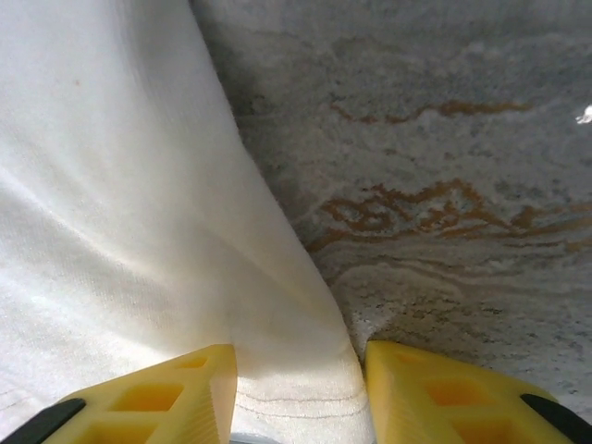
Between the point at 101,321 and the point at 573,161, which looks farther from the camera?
the point at 101,321

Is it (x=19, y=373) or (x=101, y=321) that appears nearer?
(x=101, y=321)

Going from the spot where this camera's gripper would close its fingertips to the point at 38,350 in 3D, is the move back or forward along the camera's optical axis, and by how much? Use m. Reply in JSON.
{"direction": "forward", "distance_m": 0.028}

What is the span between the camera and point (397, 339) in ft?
0.279

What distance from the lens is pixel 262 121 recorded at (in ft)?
0.203

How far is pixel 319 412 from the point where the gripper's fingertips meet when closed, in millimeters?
19

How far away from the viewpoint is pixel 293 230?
2.92 inches

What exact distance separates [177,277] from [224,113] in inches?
1.58

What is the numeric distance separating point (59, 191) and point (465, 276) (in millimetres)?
86

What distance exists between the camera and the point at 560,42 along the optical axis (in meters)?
0.045

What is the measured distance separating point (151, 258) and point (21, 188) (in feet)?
0.111

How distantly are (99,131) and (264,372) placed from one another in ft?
0.225

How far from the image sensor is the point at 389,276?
0.075 meters

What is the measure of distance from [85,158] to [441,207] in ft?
0.224

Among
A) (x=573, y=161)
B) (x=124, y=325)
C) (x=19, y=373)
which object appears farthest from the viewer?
(x=19, y=373)

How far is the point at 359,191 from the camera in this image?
6.5 cm

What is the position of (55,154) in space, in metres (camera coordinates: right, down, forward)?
(-0.049, -0.014, 0.073)

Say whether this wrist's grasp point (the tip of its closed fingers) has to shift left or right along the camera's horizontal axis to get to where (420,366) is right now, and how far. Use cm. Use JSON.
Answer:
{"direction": "right", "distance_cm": 2.5}

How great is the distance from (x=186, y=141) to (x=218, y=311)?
0.134ft

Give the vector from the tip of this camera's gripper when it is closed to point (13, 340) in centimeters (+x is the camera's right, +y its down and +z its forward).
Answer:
(-9.8, 0.5, 2.9)

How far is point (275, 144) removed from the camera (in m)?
0.064

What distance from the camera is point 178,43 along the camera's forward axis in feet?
0.184

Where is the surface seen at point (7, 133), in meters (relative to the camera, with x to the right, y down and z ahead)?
(-0.059, -0.018, 0.073)

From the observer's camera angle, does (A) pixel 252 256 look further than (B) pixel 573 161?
Yes

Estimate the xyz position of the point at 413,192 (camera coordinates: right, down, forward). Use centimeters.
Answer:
(2.0, -0.5, 6.3)

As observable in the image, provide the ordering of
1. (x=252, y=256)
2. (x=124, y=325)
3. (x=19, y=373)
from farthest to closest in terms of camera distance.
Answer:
(x=19, y=373)
(x=124, y=325)
(x=252, y=256)

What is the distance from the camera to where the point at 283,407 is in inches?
3.99
